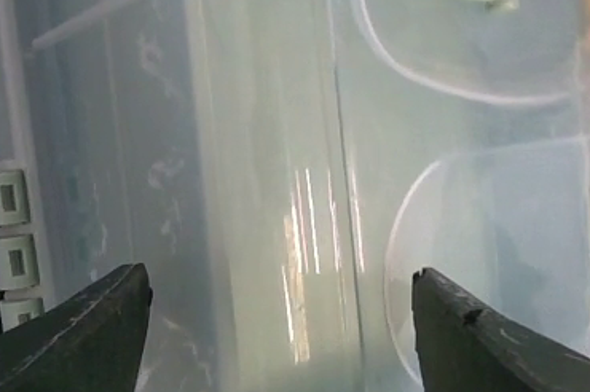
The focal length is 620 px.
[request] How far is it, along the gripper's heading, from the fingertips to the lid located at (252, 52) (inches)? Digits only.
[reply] 1.1
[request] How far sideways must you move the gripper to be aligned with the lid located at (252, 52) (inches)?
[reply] left: 0.2
